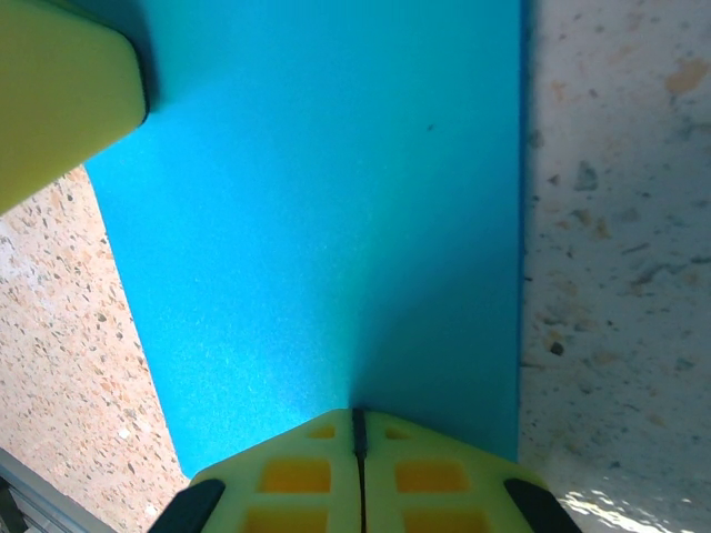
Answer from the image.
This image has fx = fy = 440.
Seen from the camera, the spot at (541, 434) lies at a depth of seven centimetres.
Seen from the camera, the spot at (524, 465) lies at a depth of eight centimetres.
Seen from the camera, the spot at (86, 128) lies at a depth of seven centimetres.
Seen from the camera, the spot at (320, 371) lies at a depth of nine centimetres.
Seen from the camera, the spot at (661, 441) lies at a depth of six centimetres.
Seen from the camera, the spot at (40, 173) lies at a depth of six centimetres.
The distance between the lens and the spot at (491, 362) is seven centimetres.
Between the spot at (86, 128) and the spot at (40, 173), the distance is one centimetre.
